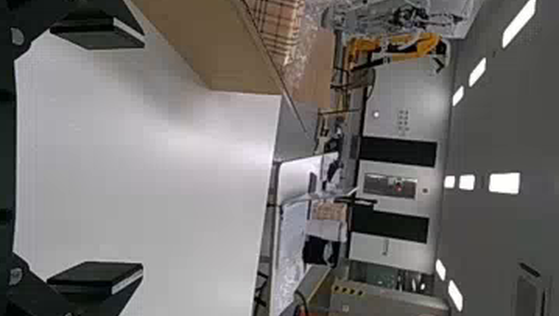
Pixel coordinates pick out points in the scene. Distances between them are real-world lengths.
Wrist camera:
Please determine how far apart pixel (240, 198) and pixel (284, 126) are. Close to 2.93m.
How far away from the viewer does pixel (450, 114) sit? Close to 9.21m.
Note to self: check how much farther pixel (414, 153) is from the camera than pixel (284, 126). Around 6.04m, I think.
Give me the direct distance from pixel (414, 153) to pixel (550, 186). 6.23m or so.
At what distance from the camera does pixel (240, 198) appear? Maybe 0.62m.
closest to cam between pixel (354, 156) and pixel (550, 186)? That's pixel (550, 186).
